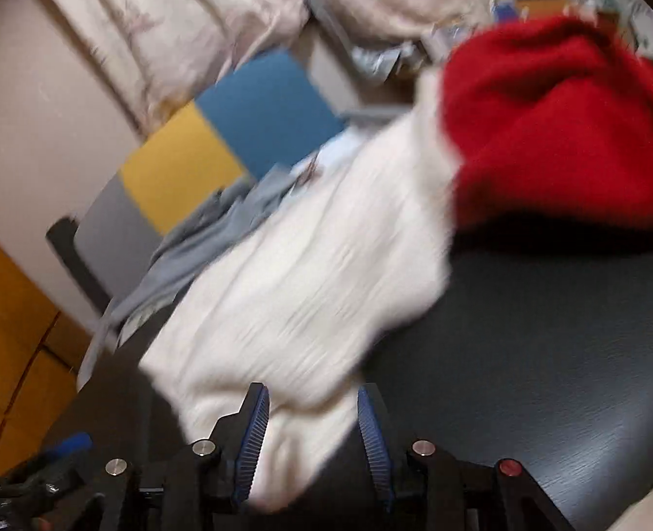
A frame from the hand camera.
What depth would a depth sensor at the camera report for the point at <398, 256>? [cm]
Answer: 20.5 cm
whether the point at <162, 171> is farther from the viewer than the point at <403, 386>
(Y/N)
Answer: Y
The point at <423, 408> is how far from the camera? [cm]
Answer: 16.0 cm
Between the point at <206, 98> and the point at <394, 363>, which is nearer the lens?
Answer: the point at <394, 363>
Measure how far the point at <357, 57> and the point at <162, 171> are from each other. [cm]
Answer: 90.2 cm
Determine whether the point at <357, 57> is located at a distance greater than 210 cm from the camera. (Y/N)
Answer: N
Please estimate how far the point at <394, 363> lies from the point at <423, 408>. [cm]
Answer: 4.2 cm
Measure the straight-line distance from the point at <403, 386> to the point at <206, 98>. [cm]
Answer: 112.8 cm
